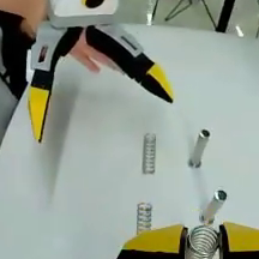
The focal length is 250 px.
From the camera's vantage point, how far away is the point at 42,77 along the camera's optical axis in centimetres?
23.5

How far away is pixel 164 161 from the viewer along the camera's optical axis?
0.311 metres

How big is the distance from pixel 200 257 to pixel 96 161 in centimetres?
21.4

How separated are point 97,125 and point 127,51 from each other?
11.2 cm

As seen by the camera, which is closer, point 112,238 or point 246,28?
point 112,238

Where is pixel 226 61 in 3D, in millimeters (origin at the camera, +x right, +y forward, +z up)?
(191, 472, 138)

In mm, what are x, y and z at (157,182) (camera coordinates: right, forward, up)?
(31, 290, -62)

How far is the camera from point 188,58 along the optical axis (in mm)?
475

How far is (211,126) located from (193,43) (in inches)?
9.69

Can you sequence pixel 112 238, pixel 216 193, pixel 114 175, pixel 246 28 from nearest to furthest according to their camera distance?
pixel 216 193, pixel 112 238, pixel 114 175, pixel 246 28

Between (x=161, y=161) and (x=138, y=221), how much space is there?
85mm

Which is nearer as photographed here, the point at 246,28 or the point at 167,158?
the point at 167,158

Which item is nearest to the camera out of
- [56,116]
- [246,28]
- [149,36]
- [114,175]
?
[114,175]

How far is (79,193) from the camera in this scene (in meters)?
0.280

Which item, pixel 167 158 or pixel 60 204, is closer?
pixel 60 204

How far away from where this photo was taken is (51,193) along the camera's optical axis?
0.914 ft

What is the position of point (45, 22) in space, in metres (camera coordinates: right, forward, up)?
(-0.102, 0.261, 0.117)

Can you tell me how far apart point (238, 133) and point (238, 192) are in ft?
0.328

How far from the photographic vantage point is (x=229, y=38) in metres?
0.547

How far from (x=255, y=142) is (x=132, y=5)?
94.28 inches

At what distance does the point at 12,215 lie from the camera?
0.257 metres

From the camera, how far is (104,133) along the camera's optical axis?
0.340m

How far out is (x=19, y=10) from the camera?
28.9cm
